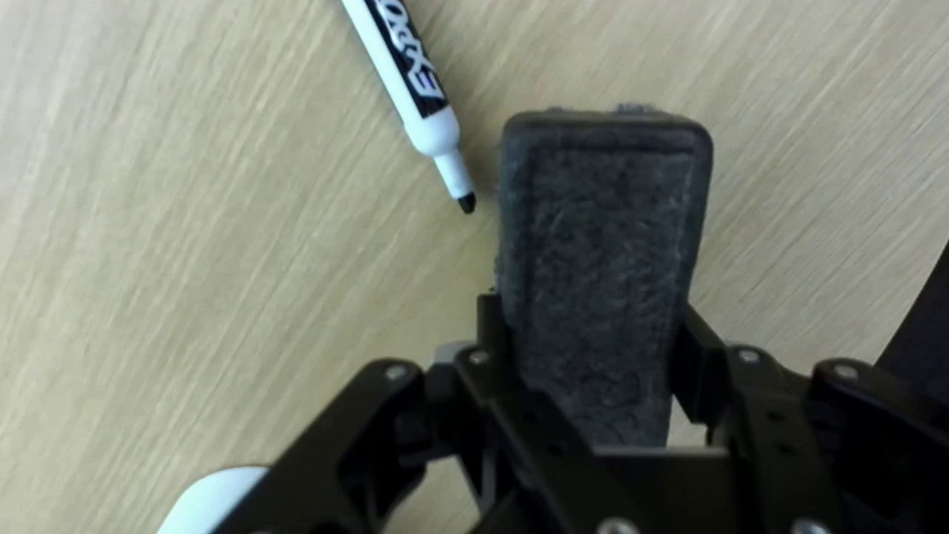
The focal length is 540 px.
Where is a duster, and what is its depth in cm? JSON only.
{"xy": [603, 260], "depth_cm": 13.8}
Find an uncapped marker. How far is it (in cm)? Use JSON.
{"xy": [408, 75], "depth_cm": 16.5}
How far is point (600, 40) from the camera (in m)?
0.18
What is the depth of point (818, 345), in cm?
22.2
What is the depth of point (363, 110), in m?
0.19
